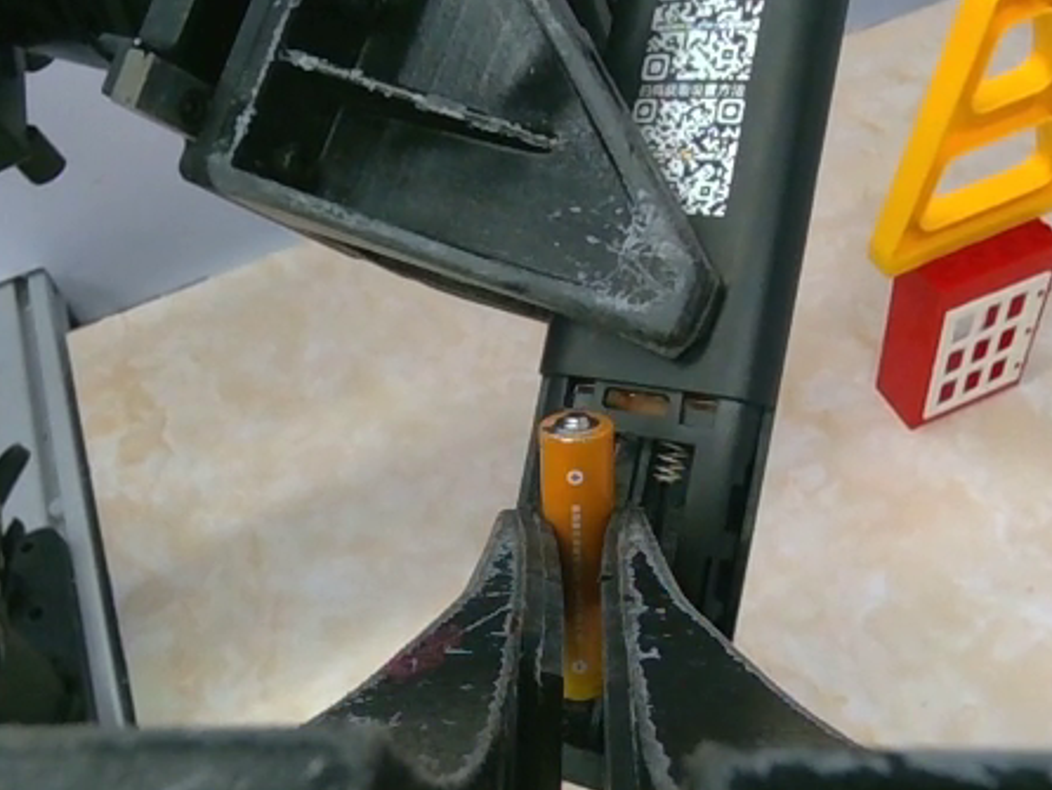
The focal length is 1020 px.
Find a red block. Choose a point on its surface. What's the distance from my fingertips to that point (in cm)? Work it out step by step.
Where the fingertips would meet: pixel (584, 534), depth ≈ 14.9 cm
Red block: pixel (968, 298), depth ≈ 43.4 cm
Ahead = object depth − fingertip depth = 43.4 − 14.9 = 28.5 cm
Right of the fingertips ≈ 15.6 cm
Down from the fingertips ≈ -6.1 cm
Straight-line distance = √(ahead² + right² + down²) = √(28.5² + 15.6² + (-6.1)²) = 33.1 cm
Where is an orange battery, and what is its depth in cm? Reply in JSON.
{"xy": [579, 439], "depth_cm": 13.5}
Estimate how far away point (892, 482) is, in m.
0.480
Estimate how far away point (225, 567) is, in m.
0.484
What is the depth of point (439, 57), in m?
0.166
